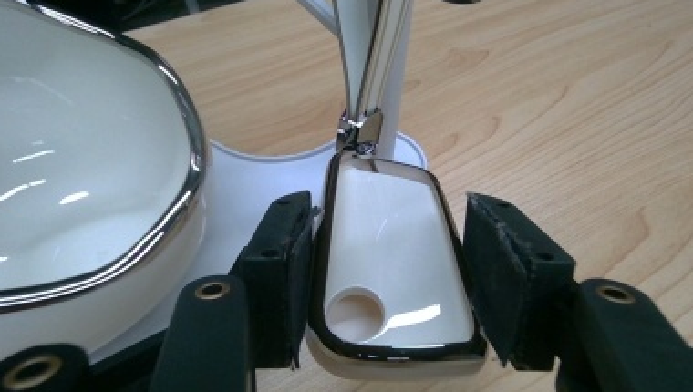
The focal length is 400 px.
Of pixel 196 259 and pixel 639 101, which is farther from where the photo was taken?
pixel 639 101

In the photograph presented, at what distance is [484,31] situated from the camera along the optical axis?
0.32m

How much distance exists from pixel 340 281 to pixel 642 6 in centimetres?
41.2

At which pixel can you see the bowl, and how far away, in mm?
(62, 194), 177 mm

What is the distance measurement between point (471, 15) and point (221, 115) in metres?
0.23

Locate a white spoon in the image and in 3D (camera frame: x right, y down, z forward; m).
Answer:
(393, 265), at (0.011, 0.016, 0.093)

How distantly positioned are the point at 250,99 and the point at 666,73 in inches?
11.78

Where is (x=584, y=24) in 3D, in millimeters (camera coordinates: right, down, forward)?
(199, -143, 328)

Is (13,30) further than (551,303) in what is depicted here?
Yes

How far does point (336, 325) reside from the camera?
8.4cm

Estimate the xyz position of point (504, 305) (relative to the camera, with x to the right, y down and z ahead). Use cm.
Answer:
(3.2, 2.2, 7.9)

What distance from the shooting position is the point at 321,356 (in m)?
0.08

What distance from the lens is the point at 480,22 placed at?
33.1cm

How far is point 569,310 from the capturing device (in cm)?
6.9

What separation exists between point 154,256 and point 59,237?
0.294 ft

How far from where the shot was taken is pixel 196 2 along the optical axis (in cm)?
139.8

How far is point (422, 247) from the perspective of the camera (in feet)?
0.32

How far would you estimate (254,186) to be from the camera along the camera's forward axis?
20.8 cm

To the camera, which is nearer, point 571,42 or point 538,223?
point 538,223
